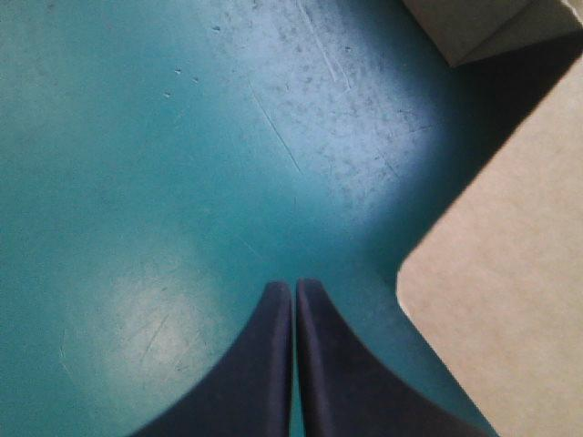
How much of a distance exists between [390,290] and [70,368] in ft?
0.573

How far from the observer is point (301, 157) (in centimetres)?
23.4

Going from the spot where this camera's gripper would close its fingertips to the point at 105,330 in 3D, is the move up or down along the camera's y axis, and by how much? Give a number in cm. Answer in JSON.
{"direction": "down", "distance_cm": 4.1}

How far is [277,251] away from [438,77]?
12.1 centimetres

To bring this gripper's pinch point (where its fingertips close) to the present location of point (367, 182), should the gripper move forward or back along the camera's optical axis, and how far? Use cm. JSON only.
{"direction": "forward", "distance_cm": 11.2}

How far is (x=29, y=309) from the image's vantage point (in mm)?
244

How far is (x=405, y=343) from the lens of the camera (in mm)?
232

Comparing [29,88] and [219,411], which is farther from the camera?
[29,88]

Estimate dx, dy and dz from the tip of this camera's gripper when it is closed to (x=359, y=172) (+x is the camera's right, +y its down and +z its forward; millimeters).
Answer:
(35, -44, 113)

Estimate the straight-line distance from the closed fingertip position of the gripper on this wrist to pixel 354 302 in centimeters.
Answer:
12.1

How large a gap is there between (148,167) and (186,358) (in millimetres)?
103

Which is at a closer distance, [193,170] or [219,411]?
[219,411]

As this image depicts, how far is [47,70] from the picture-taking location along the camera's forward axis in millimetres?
242

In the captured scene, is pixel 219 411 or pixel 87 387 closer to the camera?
pixel 219 411

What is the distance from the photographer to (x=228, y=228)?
0.237 m

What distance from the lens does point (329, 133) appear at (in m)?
0.233

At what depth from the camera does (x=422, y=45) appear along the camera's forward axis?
23.0 cm

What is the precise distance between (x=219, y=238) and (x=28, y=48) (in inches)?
5.67

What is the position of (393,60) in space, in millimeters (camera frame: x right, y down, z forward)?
(54, -69, 231)

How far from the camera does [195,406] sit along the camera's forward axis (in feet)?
0.217

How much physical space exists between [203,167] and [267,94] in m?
0.051

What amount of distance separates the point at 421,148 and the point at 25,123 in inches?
8.25

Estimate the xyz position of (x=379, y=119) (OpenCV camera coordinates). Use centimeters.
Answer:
(4.7, -3.9, 23.2)

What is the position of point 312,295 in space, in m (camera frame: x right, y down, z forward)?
(0.006, 0.023, 0.105)

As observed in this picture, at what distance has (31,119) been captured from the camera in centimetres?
24.3
